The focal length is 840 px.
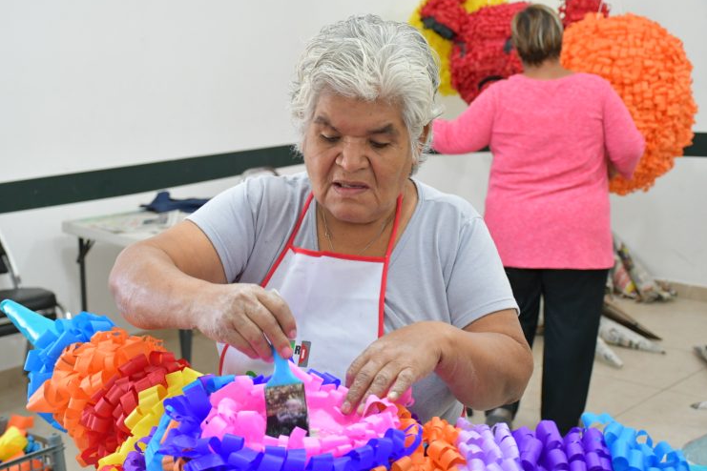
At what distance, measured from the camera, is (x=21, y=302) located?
354 centimetres

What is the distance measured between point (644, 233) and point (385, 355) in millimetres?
5295

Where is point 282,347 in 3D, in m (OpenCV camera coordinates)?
(-0.10, 0.15, 1.14)

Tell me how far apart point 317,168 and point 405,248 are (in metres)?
0.24

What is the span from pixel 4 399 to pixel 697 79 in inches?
184

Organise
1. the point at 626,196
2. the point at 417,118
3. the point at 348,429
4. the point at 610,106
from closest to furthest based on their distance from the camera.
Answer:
the point at 348,429
the point at 417,118
the point at 610,106
the point at 626,196

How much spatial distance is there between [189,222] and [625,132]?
196 centimetres

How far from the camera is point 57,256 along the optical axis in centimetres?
424

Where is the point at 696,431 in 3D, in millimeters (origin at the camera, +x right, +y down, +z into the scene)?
(1452, 831, 3576)

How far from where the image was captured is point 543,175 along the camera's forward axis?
3.13 meters

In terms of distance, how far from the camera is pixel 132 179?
4.55 meters

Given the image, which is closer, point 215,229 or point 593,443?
point 593,443

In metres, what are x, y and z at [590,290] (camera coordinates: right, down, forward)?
(0.89, 0.21, 3.18)

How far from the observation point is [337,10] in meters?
5.55

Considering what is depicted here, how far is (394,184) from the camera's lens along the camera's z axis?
1.47 m

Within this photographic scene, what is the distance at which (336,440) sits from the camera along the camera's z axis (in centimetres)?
104

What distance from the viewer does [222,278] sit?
5.16ft

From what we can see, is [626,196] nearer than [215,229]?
No

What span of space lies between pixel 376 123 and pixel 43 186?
10.4 ft

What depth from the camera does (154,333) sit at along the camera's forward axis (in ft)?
15.7

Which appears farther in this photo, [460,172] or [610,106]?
[460,172]

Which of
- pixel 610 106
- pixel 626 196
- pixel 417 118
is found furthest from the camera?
pixel 626 196

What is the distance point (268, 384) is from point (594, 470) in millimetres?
453
